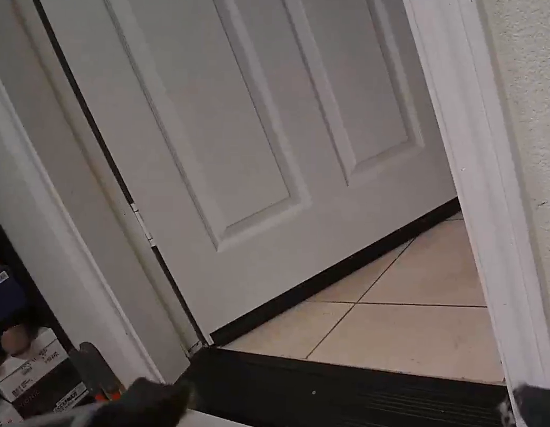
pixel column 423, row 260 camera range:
1.188 metres
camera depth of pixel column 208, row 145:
1.115 metres
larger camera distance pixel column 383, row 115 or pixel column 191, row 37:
pixel column 383, row 115
